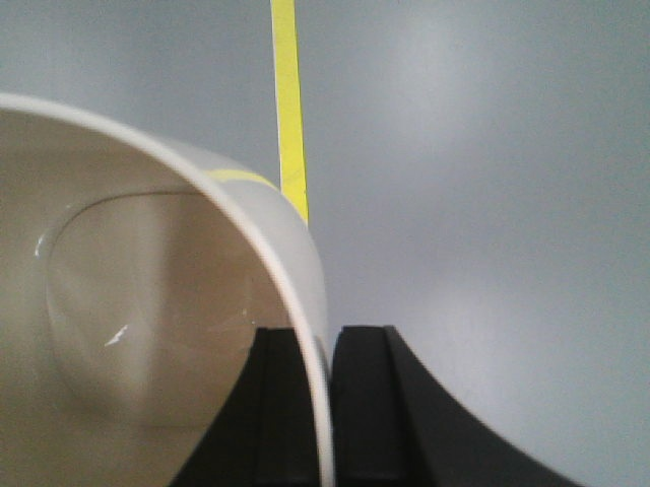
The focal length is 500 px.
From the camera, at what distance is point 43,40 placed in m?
1.086

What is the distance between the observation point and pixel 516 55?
1202mm

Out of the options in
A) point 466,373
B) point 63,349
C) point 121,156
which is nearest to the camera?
point 121,156

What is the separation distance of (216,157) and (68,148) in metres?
0.049

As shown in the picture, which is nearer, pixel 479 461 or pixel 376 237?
pixel 479 461

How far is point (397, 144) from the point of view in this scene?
1.172 metres

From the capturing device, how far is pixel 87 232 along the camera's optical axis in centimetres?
17.9

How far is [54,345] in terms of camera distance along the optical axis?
0.191 metres

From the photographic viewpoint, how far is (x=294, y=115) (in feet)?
3.894

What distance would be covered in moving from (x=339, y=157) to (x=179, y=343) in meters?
1.005

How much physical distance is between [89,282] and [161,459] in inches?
2.73

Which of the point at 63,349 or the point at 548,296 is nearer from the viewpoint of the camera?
the point at 63,349

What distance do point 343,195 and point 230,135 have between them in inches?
11.93

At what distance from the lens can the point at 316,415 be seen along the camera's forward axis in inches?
3.18

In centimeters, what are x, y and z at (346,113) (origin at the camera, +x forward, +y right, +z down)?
(119.3, 5.3, -27.1)

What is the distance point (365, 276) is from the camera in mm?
1117

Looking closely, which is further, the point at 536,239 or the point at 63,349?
the point at 536,239

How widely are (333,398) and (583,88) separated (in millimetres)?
1292

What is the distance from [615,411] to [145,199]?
1.114 meters

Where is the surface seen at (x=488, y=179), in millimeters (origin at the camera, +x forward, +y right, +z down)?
(1149, 373, -109)

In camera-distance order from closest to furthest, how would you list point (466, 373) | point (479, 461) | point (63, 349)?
point (479, 461), point (63, 349), point (466, 373)

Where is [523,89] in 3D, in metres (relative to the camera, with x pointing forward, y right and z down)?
(1.186, 0.467, -0.322)

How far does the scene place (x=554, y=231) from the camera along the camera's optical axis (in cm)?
111.8
